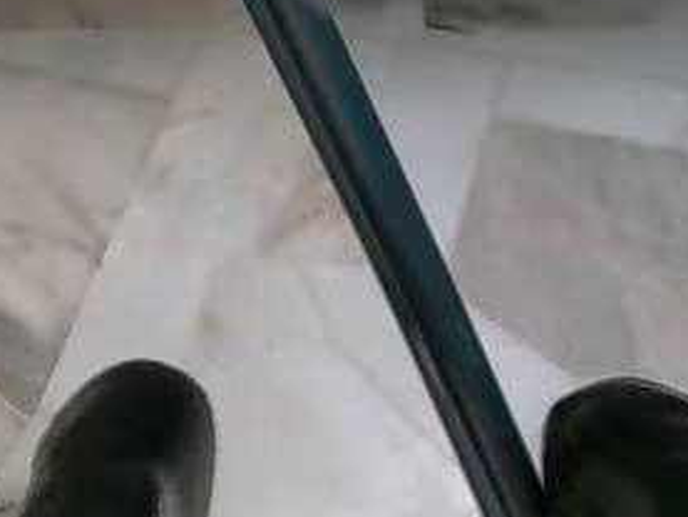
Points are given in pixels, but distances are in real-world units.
The distance of pixel (125, 349) from pixel (140, 473) is about 32.5 in.
The camera sees pixel (140, 473) at a depth of 3.0 in.
The depth of pixel (145, 242) is 36.8 in.
Looking through the camera, pixel (217, 346) is about 34.8 in away.
The distance from the camera to pixel (125, 349) is 34.7 in.
Pixel (527, 88) lies at roughly 39.8 in from the camera.
